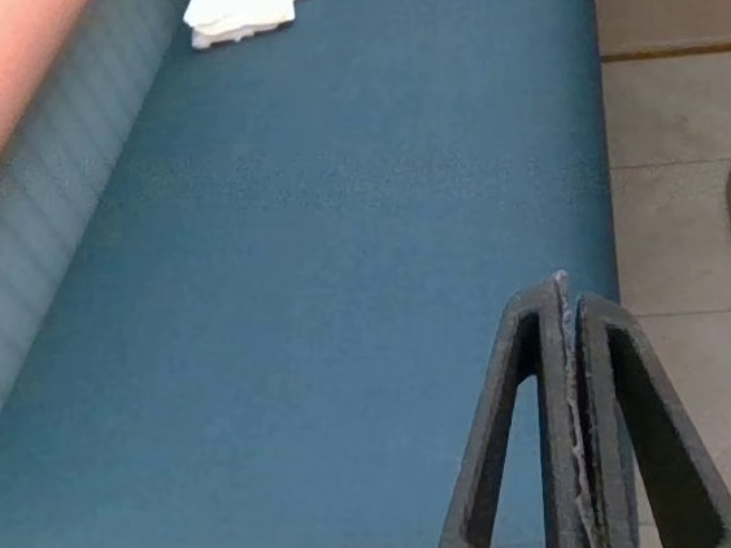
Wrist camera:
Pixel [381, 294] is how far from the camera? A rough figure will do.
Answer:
768 mm.
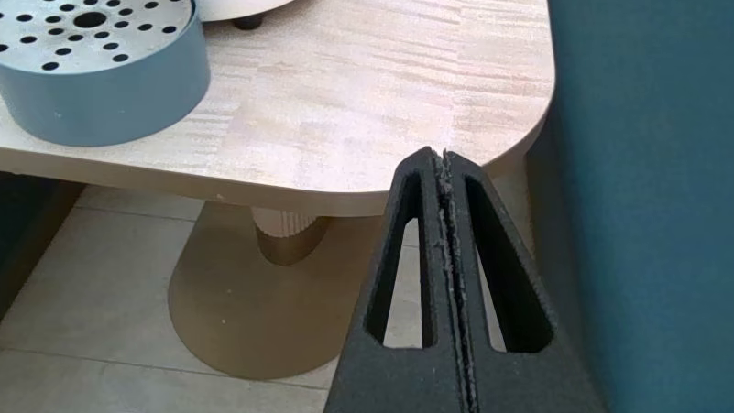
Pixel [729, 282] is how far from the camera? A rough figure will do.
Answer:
600 mm.
